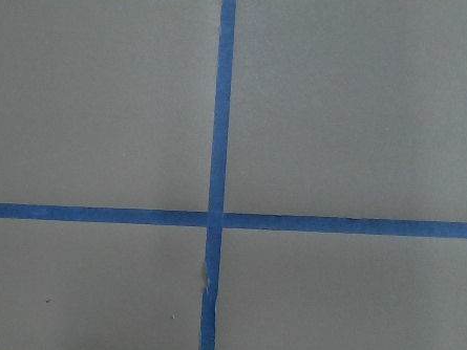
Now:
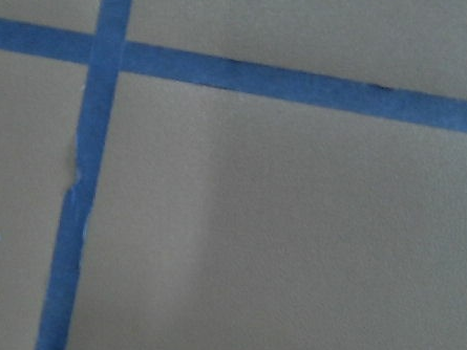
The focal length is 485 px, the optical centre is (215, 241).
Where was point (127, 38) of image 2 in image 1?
[224, 211]
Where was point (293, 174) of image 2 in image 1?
[315, 267]
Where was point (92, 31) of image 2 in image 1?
[206, 210]
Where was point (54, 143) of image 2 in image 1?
[194, 267]
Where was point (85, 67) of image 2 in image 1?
[205, 228]
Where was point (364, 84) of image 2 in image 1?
[344, 218]
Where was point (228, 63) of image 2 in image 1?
[275, 217]
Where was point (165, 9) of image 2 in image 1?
[240, 195]
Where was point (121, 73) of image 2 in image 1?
[223, 229]
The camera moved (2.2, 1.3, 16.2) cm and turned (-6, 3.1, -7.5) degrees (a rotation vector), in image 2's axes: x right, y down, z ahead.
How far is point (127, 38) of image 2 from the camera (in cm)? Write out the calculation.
Match in image 1: (224, 211)
Lens distortion: small
Without the rotation = (224, 211) rotated by (6, -3.1, 7.5) degrees = (205, 159)
Parallax in y = 159 - 38 = 121 px
Pixels from centre = 159 - 241 = -82 px
Depth = (focal length * move down - pixels from centre * move ahead) / parallax = (485 * 1.3 - (-82) * 16.2) / 121 = (630.5 - (-1328.4)) / 121 = 1958.9 / 121 = 16.2 cm
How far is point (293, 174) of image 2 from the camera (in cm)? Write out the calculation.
Match in image 1: (315, 267)
Lens distortion: small
Without the rotation = (315, 267) rotated by (6, -3.1, 7.5) degrees = (287, 227)
Parallax in y = 227 - 174 = 53 px
Pixels from centre = 227 - 241 = -14 px
Depth = (focal length * move down - pixels from centre * move ahead) / parallax = (485 * 1.3 - (-14) * 16.2) / 53 = (630.5 - (-226.8)) / 53 = 857.3 / 53 = 16.2 cm
